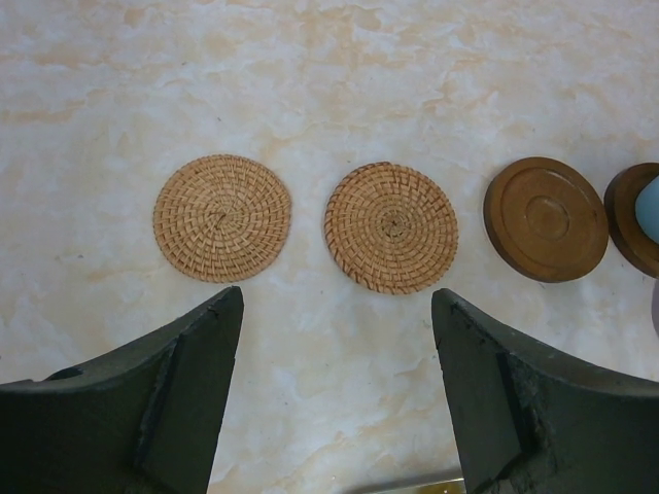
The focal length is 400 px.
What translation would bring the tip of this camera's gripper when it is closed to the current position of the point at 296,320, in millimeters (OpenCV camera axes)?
(-29, 33, 139)

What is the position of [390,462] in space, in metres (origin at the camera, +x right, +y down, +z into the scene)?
(0.038, 0.147, 0.272)

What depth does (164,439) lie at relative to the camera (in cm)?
8.4

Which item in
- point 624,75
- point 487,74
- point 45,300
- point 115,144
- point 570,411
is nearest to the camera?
point 570,411

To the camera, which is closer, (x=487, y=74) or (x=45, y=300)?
(x=45, y=300)

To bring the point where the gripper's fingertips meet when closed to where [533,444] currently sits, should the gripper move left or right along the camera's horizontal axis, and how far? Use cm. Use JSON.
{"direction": "right", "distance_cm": 3.5}

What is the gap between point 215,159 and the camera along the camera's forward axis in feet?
1.005

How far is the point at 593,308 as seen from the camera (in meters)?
0.329

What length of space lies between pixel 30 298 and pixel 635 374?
452 mm

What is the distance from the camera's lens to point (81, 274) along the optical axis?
27.3cm

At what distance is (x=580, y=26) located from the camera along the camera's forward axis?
0.415 metres

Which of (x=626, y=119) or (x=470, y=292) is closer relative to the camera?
(x=470, y=292)

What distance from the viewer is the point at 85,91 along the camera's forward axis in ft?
1.014

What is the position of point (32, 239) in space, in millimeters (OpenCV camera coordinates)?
(-208, -6, 274)

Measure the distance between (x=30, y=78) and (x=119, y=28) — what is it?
3.14 inches

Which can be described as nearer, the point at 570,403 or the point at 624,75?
the point at 570,403

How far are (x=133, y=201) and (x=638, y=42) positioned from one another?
52.1cm

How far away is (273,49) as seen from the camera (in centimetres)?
34.7

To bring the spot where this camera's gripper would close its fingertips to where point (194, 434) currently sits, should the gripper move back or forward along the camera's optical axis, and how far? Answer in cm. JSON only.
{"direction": "back", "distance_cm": 4.8}

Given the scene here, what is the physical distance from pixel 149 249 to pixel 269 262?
3.34 inches

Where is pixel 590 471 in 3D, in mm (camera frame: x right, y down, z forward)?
(39, 34, 60)

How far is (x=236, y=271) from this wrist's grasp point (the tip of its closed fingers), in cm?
15.4

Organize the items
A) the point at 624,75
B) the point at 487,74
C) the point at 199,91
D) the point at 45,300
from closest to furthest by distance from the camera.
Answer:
the point at 45,300
the point at 199,91
the point at 487,74
the point at 624,75

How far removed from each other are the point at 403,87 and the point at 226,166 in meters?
0.173

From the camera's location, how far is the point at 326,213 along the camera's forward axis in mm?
309

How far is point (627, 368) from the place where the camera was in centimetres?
31.9

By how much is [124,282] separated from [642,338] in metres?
0.406
